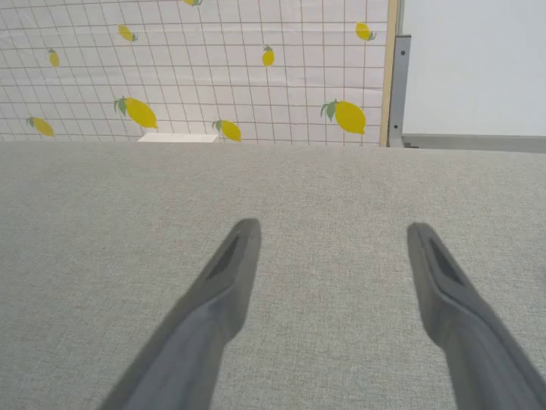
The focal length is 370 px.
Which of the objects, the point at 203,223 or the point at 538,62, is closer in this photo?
the point at 203,223

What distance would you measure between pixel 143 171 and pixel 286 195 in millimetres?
169

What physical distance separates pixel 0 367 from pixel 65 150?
1.068 feet

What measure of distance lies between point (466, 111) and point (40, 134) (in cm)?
120.3

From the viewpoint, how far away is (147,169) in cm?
43.5

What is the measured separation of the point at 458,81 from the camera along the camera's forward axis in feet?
2.989

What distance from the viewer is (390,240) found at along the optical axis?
1.021 ft

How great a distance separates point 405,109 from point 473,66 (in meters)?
0.199

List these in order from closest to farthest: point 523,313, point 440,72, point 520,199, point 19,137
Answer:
point 523,313
point 520,199
point 440,72
point 19,137

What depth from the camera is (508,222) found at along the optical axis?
0.317 metres

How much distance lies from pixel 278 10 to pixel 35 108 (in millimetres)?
739

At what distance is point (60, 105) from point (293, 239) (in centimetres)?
98.0

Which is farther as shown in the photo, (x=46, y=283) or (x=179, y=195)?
(x=179, y=195)

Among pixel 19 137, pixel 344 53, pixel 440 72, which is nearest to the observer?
pixel 344 53

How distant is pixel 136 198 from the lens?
0.381 metres

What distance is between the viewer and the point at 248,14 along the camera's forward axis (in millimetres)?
797

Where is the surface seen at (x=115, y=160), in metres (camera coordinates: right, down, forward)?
(-0.186, -0.053, 0.464)

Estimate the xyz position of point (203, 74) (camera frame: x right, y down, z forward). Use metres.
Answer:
(-0.162, -0.310, 0.902)

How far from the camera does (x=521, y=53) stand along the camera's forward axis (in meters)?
0.834

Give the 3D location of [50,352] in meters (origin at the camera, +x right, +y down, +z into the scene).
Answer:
(-0.139, 0.093, 0.251)

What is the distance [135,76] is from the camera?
95.1 centimetres

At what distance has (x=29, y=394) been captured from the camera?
0.233 m
